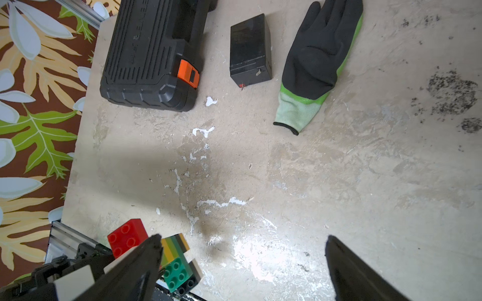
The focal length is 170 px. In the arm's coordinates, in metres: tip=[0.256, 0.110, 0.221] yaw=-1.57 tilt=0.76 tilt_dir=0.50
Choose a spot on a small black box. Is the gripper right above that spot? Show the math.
Small black box: at (250, 59)
Going straight down, the gripper lands at: (292, 205)
Gap right in the image ≈ -0.055 m
Gap up in the image ≈ 0.236 m
Image right, in the arm's axes = (cos(yaw), sin(yaw)) = (cos(-1.57), sin(-1.57)) = (0.001, -1.000)
Image up, in the arm's axes = (-sin(yaw), cos(yaw)) = (1.000, 0.001)
Move = gap right × image right + gap up × image up = -0.055 × (0.001, -1.000) + 0.236 × (1.000, 0.001) = (0.236, 0.055) m
New position = tip + move = (0.256, 0.110) + (0.236, 0.055) = (0.492, 0.165) m
Distance to move = √(0.236² + 0.055²) = 0.242 m
Lined up (within 0.02 m)? 0.242 ≥ 0.02, so no
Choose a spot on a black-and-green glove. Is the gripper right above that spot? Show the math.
Black-and-green glove: at (330, 26)
Going straight down, the gripper lands at: (292, 205)
Gap right in the image ≈ 0.076 m
Gap up in the image ≈ 0.271 m
Image right, in the arm's axes = (cos(yaw), sin(yaw)) = (cos(-1.57), sin(-1.57)) = (0.001, -1.000)
Image up, in the arm's axes = (-sin(yaw), cos(yaw)) = (1.000, 0.001)
Move = gap right × image right + gap up × image up = 0.076 × (0.001, -1.000) + 0.271 × (1.000, 0.001) = (0.271, -0.076) m
New position = tip + move = (0.256, 0.110) + (0.271, -0.076) = (0.527, 0.034) m
Distance to move = √(0.271² + (-0.076)²) = 0.281 m
Lined up (within 0.02 m)? 0.281 ≥ 0.02, so no
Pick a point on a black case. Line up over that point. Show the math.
Black case: at (159, 27)
Going straight down, the gripper lands at: (292, 205)
Gap right in the image ≈ -0.254 m
Gap up in the image ≈ 0.345 m
Image right, in the arm's axes = (cos(yaw), sin(yaw)) = (cos(-1.57), sin(-1.57)) = (0.001, -1.000)
Image up, in the arm's axes = (-sin(yaw), cos(yaw)) = (1.000, 0.001)
Move = gap right × image right + gap up × image up = -0.254 × (0.001, -1.000) + 0.345 × (1.000, 0.001) = (0.345, 0.254) m
New position = tip + move = (0.256, 0.110) + (0.345, 0.254) = (0.601, 0.364) m
Distance to move = √(0.345² + 0.254²) = 0.428 m
Lined up to begin with (within 0.02 m)? 0.428 ≥ 0.02, so no
